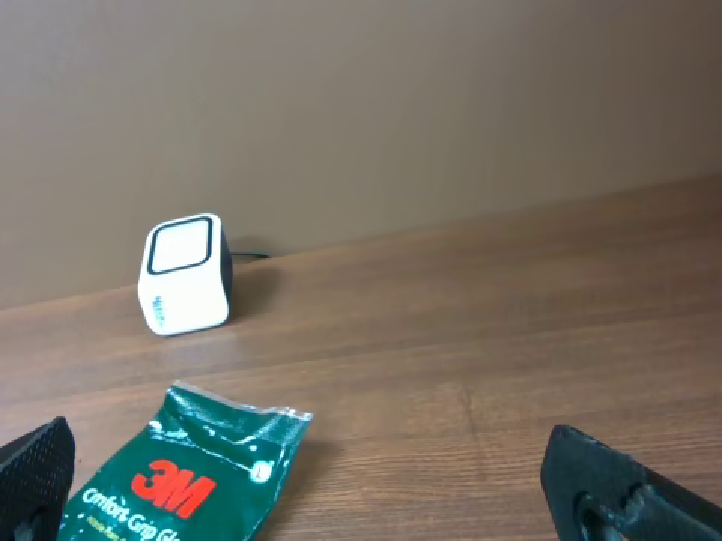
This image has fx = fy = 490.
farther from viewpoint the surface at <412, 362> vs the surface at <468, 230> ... the surface at <468, 230>
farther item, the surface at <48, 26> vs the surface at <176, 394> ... the surface at <48, 26>
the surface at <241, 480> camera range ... 30.0 cm
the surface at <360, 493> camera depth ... 29.7 cm
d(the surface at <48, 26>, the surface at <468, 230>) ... 52.4 cm
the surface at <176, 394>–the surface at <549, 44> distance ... 51.0 cm
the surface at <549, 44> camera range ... 53.8 cm
